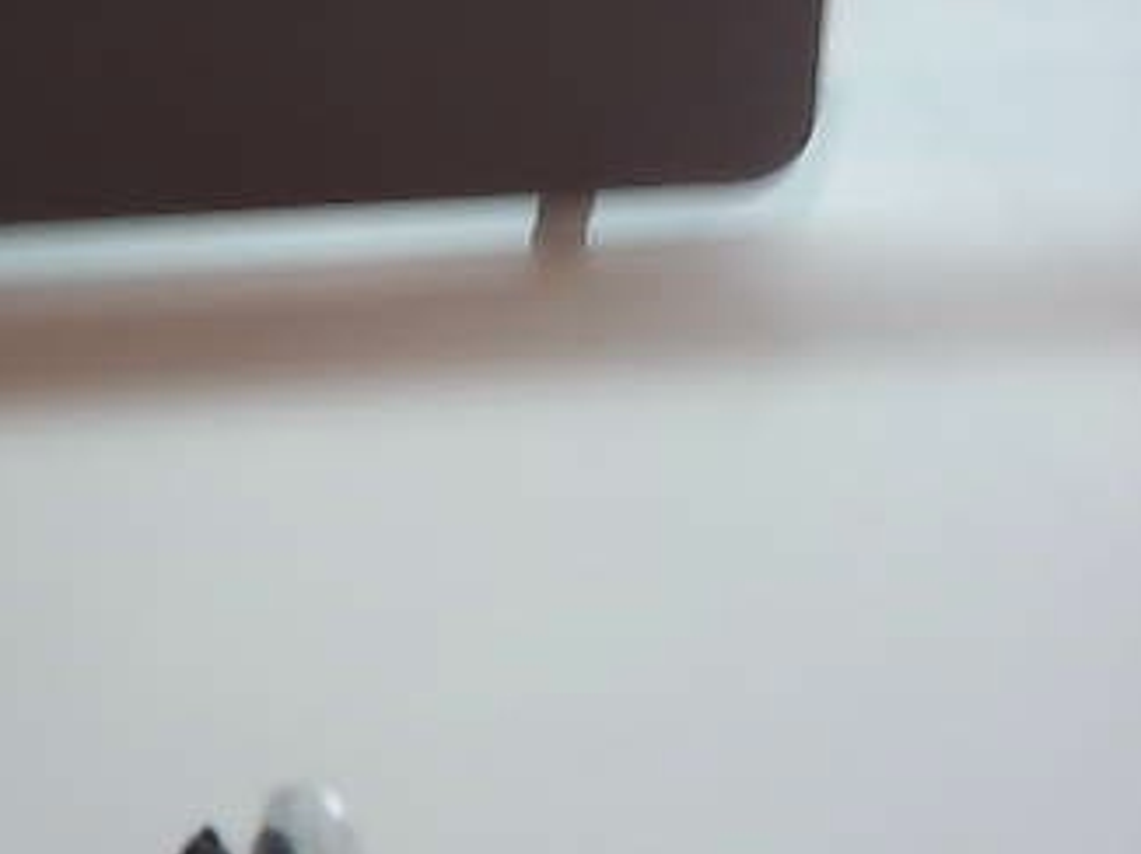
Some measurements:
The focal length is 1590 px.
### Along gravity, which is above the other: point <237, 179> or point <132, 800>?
Point <237, 179>

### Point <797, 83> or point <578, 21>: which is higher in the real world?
Point <578, 21>

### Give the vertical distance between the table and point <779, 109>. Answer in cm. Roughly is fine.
About 6 centimeters

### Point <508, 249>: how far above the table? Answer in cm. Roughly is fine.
About 0 centimeters

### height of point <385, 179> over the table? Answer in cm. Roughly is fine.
About 4 centimeters

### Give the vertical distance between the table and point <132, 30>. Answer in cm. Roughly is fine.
About 11 centimeters

